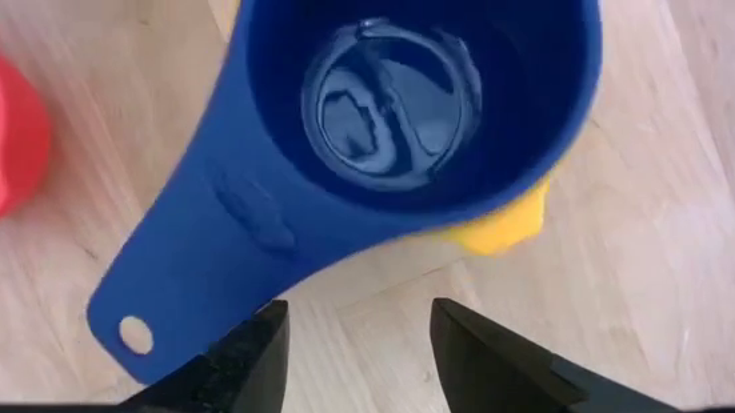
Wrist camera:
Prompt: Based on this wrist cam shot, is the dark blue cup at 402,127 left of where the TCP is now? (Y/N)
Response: N

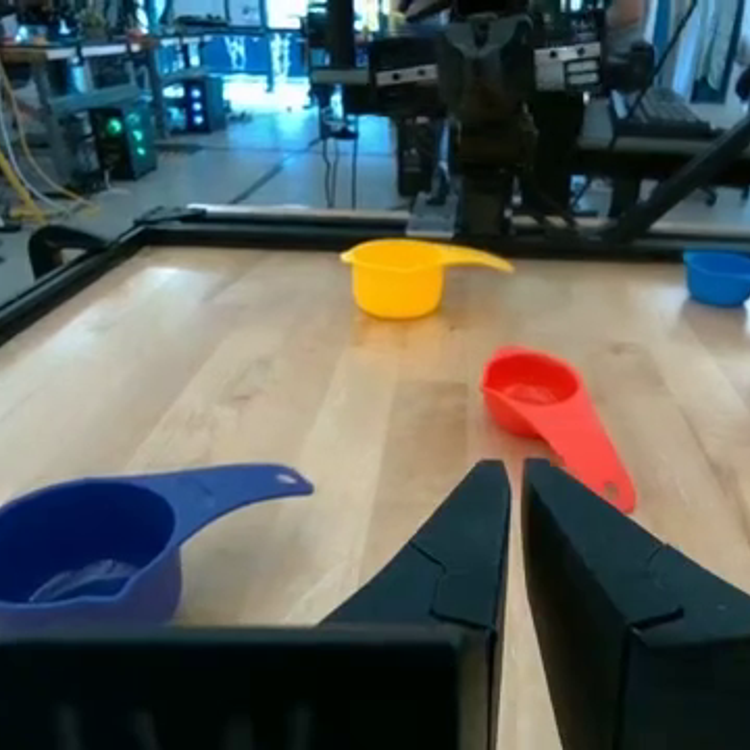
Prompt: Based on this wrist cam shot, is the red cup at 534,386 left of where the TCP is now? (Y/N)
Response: N

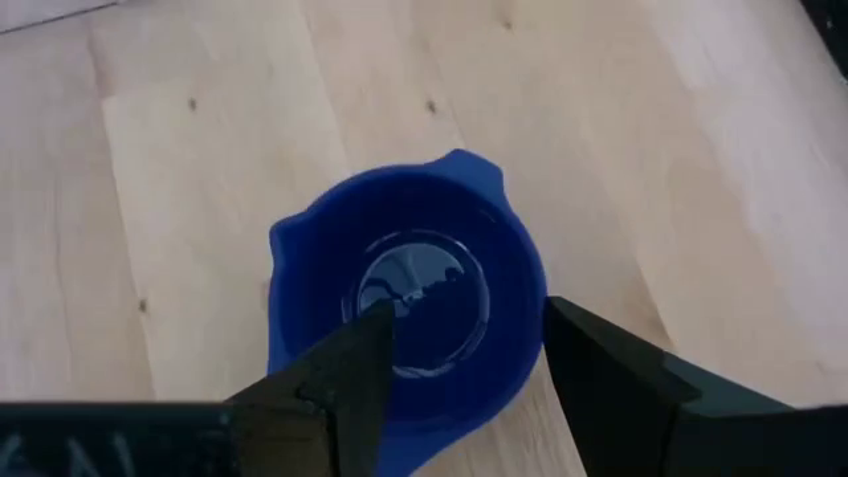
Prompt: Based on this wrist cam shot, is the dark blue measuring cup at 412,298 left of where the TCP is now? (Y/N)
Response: Y

